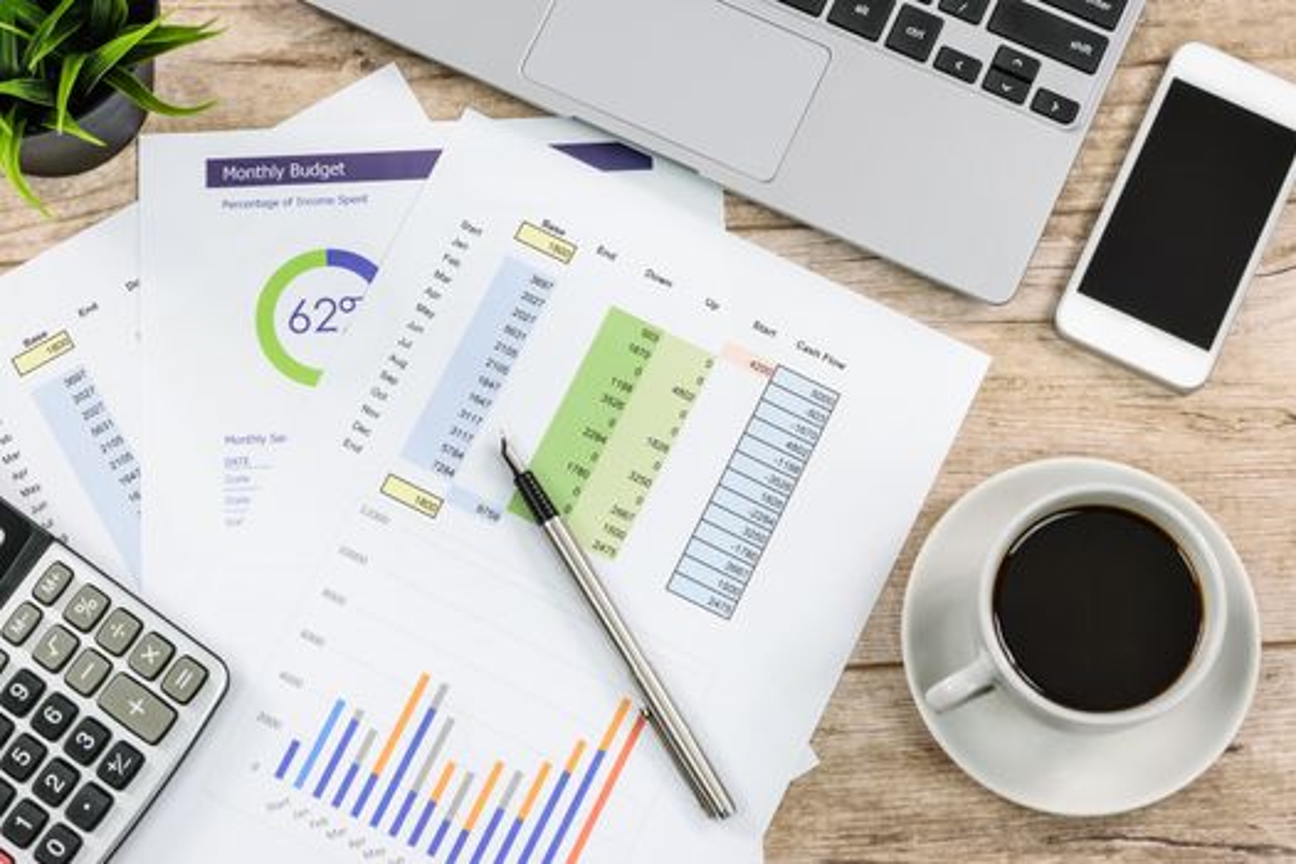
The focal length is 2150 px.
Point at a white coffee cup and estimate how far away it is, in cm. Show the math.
Pixel: (996, 655)
Edges: (926, 699), (1208, 544)
Apparent size = sqrt((1208 - 926)^2 + (699 - 544)^2) = 322 px
Real size ≈ 10.8 cm
Distance = focal length * real size / apparent size = 2150 * 10.8 / 322 = 72.1 cm
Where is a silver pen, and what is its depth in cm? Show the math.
Pixel: (623, 645)
Edges: (504, 438), (726, 818)
Apparent size = sqrt((726 - 504)^2 + (818 - 438)^2) = 440 px
Real size ≈ 16.0 cm
Distance = focal length * real size / apparent size = 2150 * 16.0 / 440 = 78.2 cm
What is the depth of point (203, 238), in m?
0.821
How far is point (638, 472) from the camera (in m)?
0.805
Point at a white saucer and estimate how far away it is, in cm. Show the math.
Pixel: (1030, 739)
Edges: (924, 546), (1196, 778)
Apparent size = sqrt((1196 - 924)^2 + (778 - 546)^2) = 358 px
Real size ≈ 12.7 cm
Distance = focal length * real size / apparent size = 2150 * 12.7 / 358 = 76.3 cm
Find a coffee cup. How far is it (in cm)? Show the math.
Pixel: (1092, 610)
Edges: (926, 692), (1213, 554)
Apparent size = sqrt((1213 - 926)^2 + (692 - 554)^2) = 318 px
Real size ≈ 10.9 cm
Distance = focal length * real size / apparent size = 2150 * 10.9 / 318 = 73.7 cm
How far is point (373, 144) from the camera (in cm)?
82.6
